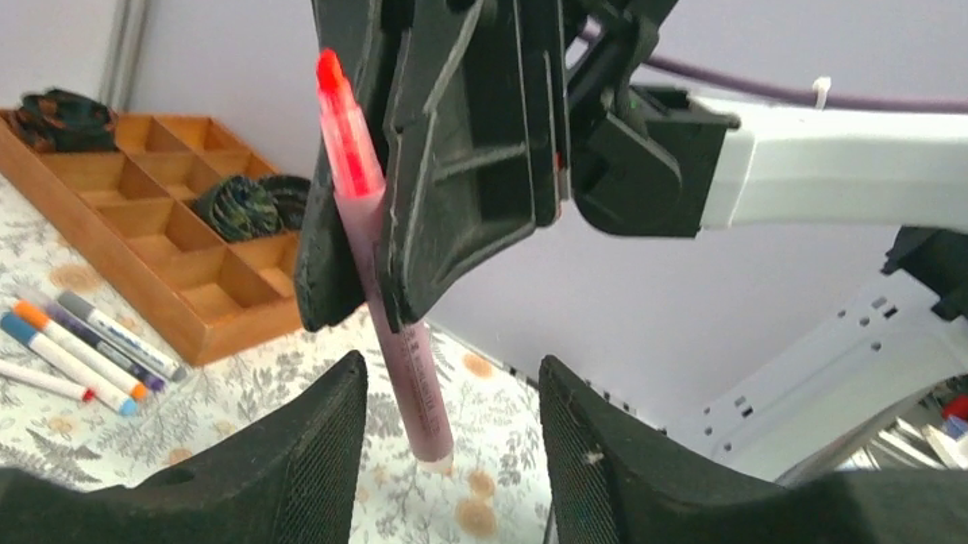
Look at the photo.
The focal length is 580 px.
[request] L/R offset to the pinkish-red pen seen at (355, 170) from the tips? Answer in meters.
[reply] left: 0.020 meters
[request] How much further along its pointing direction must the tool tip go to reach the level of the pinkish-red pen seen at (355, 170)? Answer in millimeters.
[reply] 14 millimeters
